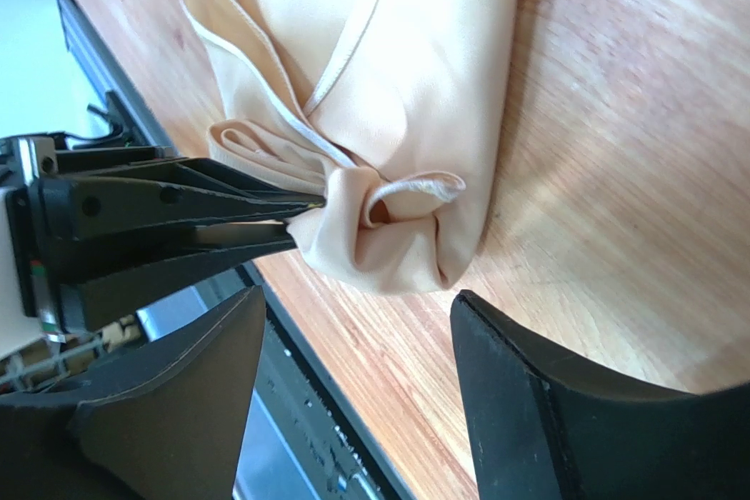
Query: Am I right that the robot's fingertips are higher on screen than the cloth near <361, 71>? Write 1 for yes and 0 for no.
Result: 0
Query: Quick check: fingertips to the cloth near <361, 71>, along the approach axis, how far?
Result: 10.0 centimeters
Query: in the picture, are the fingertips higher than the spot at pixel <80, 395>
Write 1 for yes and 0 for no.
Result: 1
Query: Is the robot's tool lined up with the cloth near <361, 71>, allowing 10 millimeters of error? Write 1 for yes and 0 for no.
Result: 0
